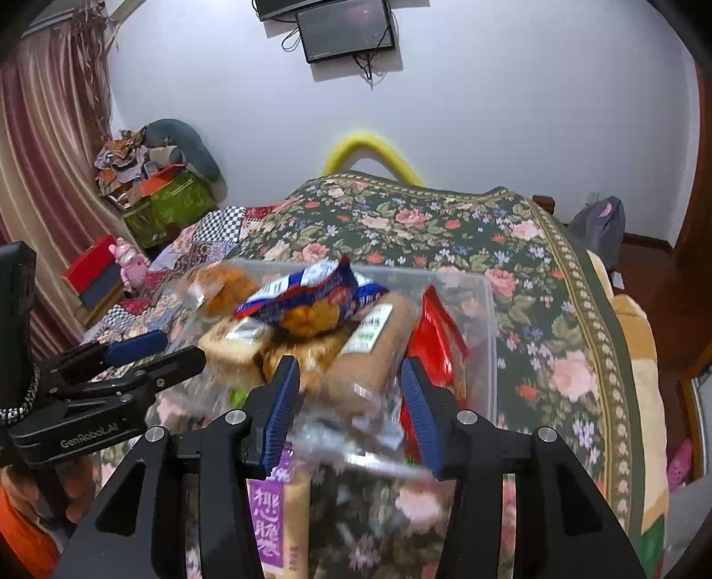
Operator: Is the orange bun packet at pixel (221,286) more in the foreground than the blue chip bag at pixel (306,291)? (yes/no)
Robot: no
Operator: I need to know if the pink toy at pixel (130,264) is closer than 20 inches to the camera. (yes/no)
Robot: no
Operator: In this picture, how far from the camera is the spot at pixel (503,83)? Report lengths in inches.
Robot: 33.3 inches
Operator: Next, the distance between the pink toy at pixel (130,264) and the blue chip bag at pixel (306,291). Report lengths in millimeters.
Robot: 999 millimeters
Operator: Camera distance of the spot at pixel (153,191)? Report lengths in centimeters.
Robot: 111.1 centimeters
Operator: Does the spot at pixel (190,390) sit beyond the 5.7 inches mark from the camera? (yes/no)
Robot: yes
